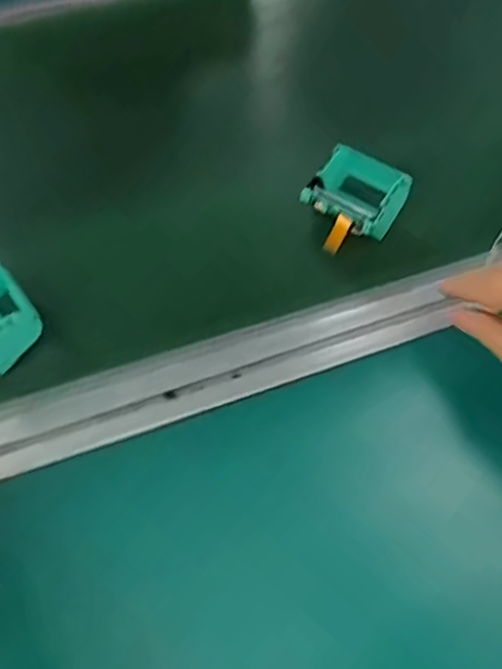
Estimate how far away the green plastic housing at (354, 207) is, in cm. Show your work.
Endpoints: (378, 160), (324, 249)
Physical span ≈ 8.5 cm
Span in pixels = sqrt((378 - 324)^2 + (249 - 160)^2) = 104 px
Focal length ≈ 610 px
Distance from the camera = focal length * physical span / span in pixels = 610 * 8.5 / 104 = 49.9 cm
